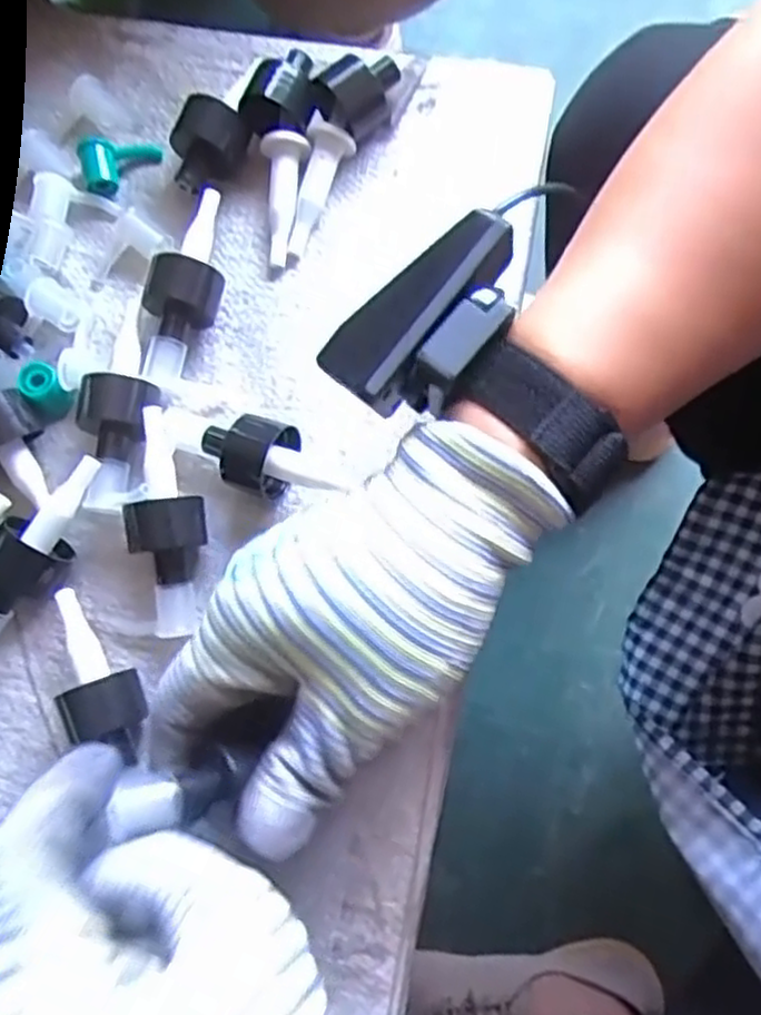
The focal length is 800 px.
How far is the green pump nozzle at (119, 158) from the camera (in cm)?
36.3
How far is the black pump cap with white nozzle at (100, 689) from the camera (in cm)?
30.7
